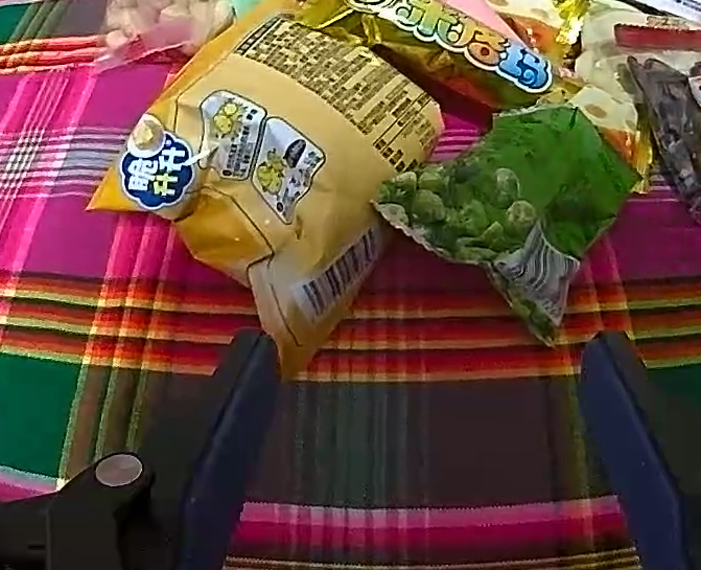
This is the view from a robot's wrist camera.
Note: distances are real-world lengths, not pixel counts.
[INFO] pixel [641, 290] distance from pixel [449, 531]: 97 mm
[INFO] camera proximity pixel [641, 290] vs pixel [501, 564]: Pixel [501, 564]
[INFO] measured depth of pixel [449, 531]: 158 mm
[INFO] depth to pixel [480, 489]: 163 mm
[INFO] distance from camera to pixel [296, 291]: 168 mm
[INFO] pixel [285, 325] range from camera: 170 mm
